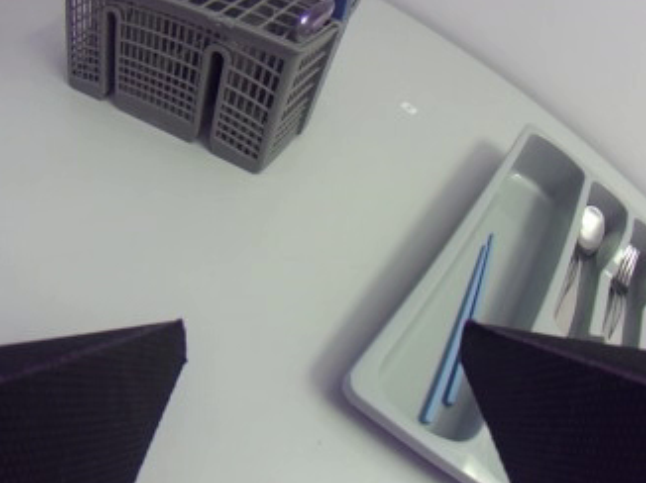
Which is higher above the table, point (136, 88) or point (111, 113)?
point (136, 88)
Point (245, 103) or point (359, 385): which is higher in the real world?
point (245, 103)
